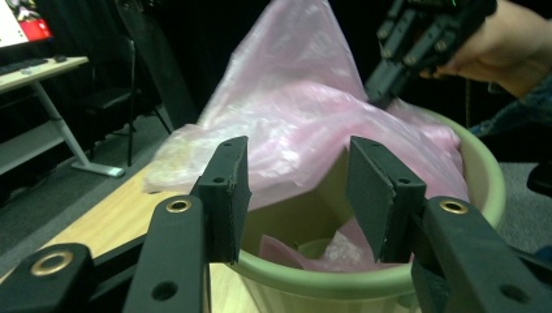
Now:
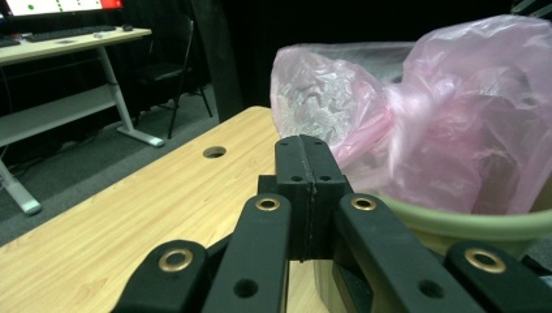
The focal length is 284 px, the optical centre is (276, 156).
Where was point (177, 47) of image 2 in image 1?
[123, 69]
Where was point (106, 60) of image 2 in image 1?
[43, 95]
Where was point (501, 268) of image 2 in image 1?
on the gripper
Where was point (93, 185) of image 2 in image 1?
[51, 232]
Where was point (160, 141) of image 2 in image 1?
[120, 170]
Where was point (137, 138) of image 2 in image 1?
[95, 172]
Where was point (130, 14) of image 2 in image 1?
[64, 43]
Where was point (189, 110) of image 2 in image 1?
[147, 132]
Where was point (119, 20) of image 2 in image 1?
[52, 50]
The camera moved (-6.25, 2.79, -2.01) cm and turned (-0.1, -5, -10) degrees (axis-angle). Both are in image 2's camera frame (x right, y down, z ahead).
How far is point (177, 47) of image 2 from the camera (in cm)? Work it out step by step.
In image 1: (123, 69)
Lens distortion: small
Corrected for the turn = (123, 69) rotated by (0.1, 5, 10) degrees = (170, 50)
Parallax in x = 170 - 177 = -7 px, too small to triangulate
Depth: about 238.5 cm
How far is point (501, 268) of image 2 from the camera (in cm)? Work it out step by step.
In image 1: it moves with the camera, so can't triangulate
Depth: about 5.4 cm
